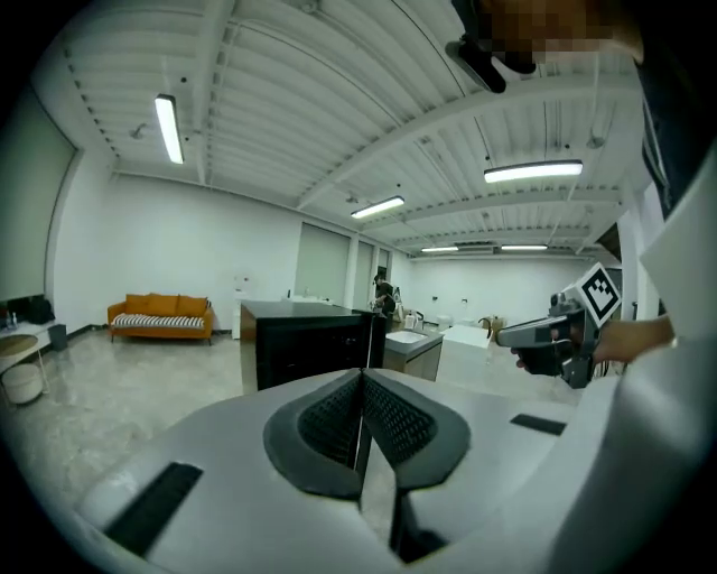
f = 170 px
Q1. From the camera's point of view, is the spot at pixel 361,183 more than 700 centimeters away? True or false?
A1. False

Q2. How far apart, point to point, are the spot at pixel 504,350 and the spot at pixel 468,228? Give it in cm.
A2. 315.9 centimeters

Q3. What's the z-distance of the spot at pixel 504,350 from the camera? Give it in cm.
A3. 308.6 centimeters

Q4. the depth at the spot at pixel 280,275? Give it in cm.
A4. 343.0 centimeters

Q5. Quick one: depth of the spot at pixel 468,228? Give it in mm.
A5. 3862 millimeters

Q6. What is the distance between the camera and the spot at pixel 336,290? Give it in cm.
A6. 455.3 centimeters

